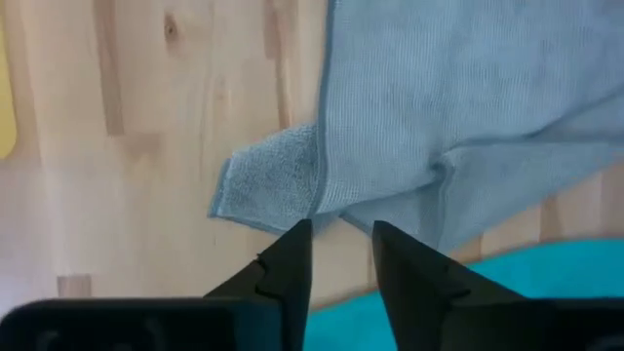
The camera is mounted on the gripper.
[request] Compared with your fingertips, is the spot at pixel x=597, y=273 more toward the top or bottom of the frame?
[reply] bottom
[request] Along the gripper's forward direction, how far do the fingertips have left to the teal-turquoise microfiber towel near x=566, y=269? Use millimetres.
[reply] 98
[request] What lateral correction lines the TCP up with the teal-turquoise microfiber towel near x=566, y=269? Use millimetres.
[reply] right 176
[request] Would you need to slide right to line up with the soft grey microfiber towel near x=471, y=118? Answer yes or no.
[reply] yes
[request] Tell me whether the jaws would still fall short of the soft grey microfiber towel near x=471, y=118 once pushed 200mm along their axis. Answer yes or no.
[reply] no
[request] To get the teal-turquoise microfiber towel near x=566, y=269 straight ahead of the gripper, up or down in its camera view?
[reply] down
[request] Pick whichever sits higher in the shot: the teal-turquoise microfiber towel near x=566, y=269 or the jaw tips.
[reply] the jaw tips
